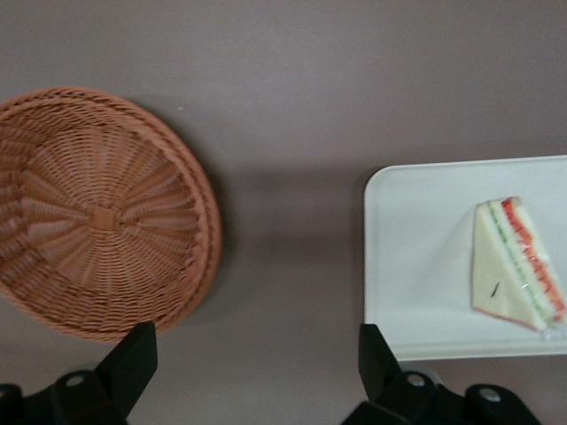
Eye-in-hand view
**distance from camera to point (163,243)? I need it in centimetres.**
42.0 cm

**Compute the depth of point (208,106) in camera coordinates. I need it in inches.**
15.2 in

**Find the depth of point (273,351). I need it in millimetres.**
477 mm

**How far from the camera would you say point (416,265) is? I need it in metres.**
0.432 m

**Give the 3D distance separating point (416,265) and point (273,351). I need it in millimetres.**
227 mm

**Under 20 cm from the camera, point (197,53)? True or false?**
False

